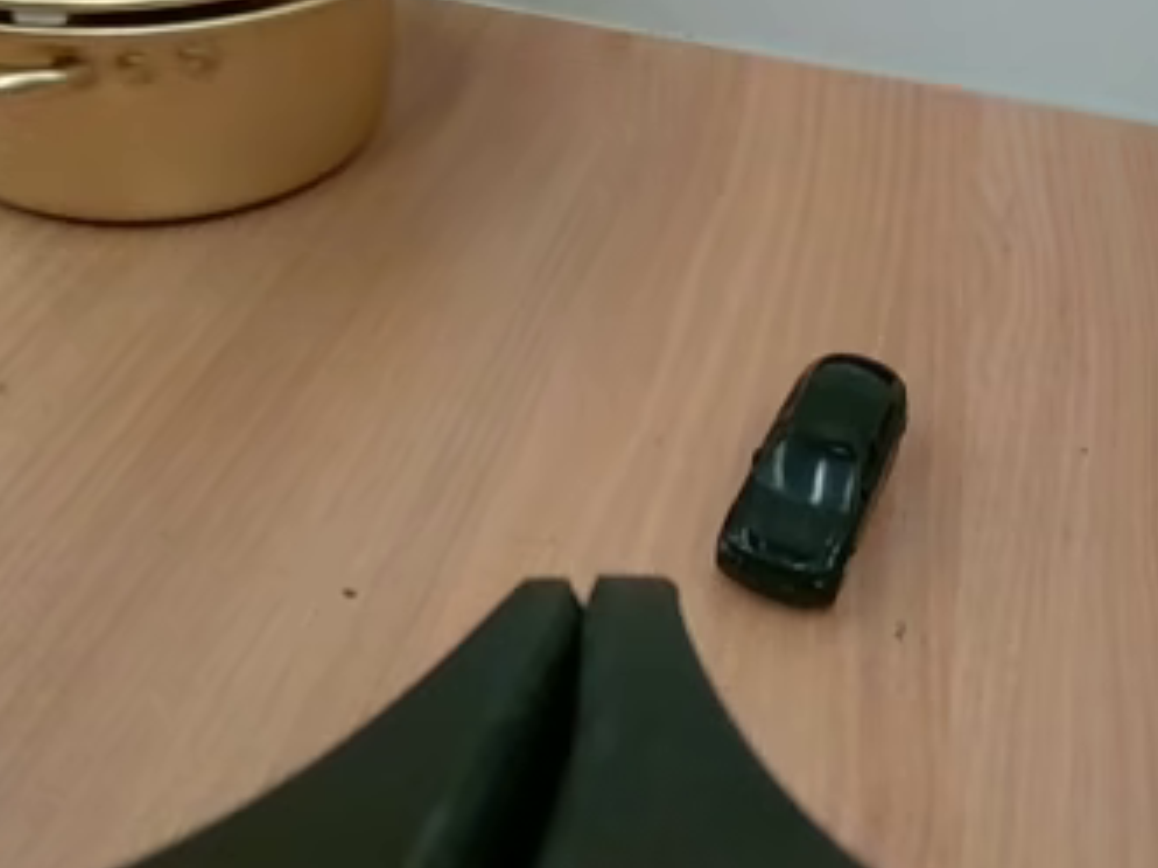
Which way, left or right, should the round gold metal pot located at <113, 50> be dragged across the image to reach the car located at <820, 470>?

right

To drag the car located at <820, 470> across to the round gold metal pot located at <113, 50>, does it go up or down in the image?

up

Quick check: is the car located at <820, 470> too wide for fingers that open to 0.57 inches? Reply YES or NO.

YES

